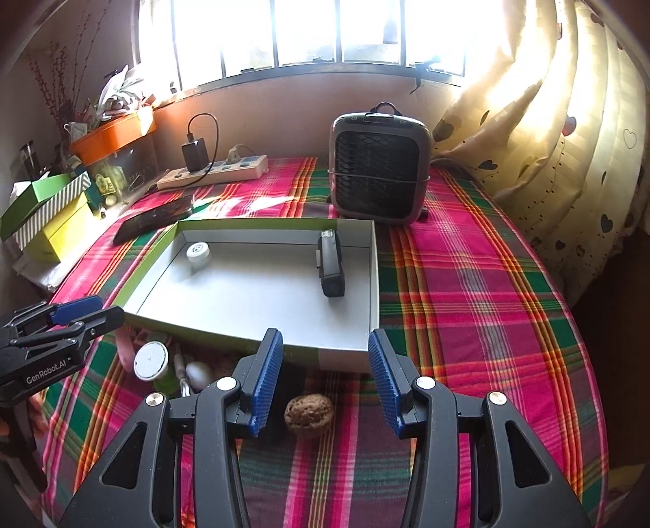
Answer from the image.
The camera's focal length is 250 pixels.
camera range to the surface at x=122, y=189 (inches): 18.4
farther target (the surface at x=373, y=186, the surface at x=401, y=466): surface at x=373, y=186
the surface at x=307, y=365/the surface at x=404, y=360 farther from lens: surface at x=307, y=365
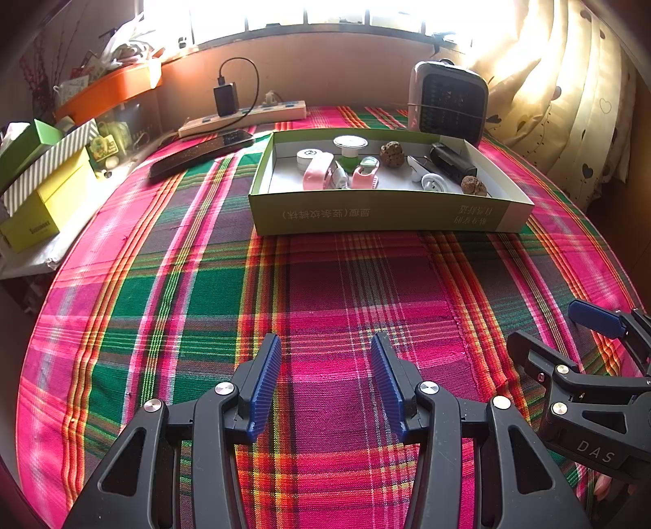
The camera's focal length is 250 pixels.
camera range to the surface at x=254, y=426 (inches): 2.6
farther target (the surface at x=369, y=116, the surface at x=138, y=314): surface at x=369, y=116
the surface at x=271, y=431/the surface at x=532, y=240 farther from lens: surface at x=532, y=240
